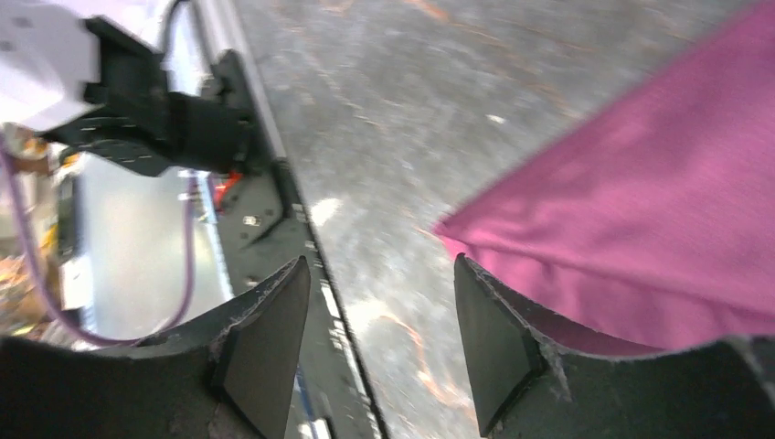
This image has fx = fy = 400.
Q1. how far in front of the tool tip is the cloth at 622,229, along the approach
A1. 3.2 cm.

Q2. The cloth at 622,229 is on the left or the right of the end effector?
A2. It's right for the cloth at 622,229.

